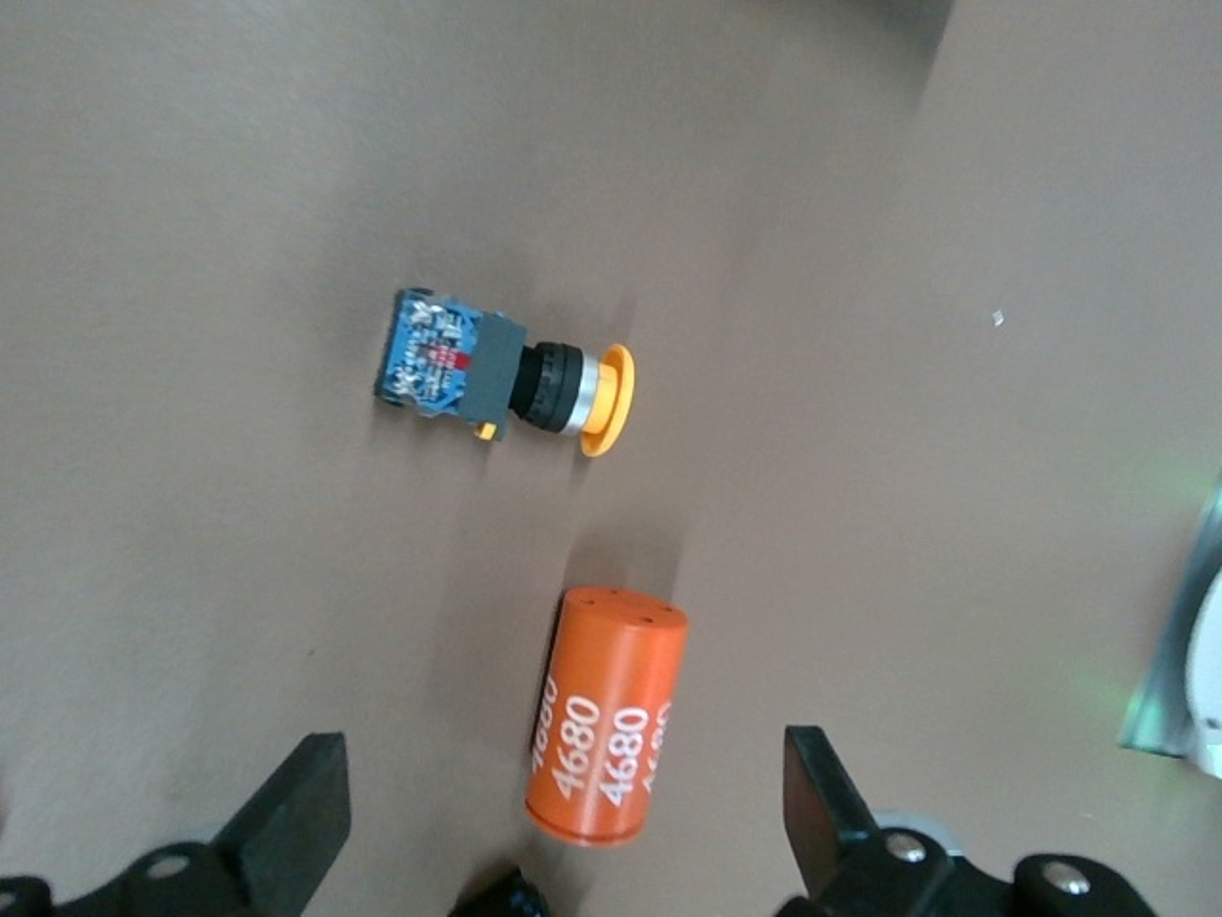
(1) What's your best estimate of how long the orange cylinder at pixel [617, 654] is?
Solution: It comes to about 0.087 m.
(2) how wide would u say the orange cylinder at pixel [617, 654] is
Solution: 0.044 m, roughly.
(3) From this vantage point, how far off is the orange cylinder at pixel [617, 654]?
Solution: I'd say 0.249 m.
